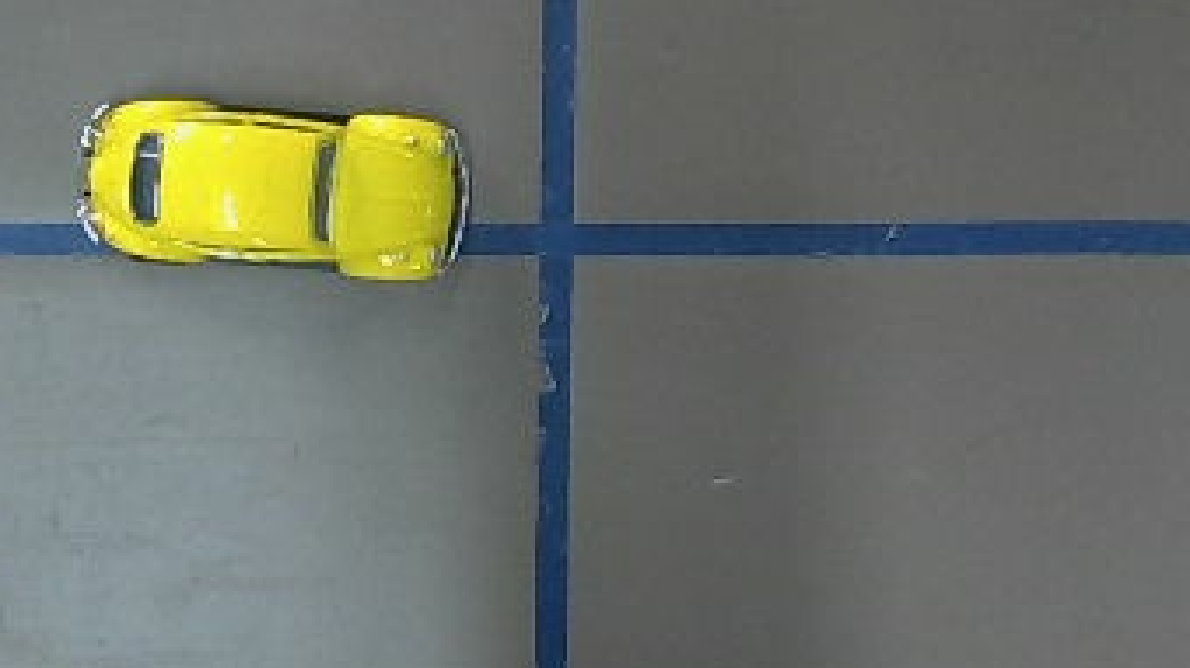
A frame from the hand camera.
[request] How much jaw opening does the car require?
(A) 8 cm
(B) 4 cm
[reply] (B)
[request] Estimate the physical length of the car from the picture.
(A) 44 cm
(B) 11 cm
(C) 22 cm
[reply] (B)
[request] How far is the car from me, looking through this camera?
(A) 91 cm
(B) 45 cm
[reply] (B)
